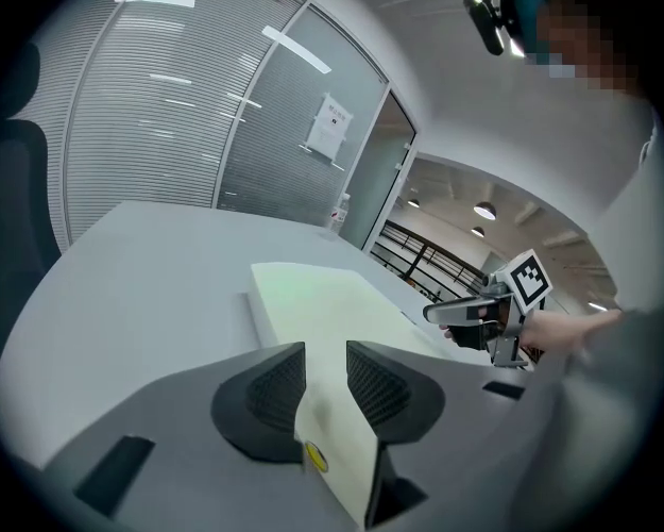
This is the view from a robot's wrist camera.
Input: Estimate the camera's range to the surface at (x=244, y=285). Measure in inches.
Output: 10.5
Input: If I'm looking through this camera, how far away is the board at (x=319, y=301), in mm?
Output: 222
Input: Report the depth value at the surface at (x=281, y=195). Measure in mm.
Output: 1209
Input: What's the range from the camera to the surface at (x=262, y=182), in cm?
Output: 105.9
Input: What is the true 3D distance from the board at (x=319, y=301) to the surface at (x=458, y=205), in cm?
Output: 529.4
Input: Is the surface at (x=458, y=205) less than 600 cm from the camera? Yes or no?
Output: yes
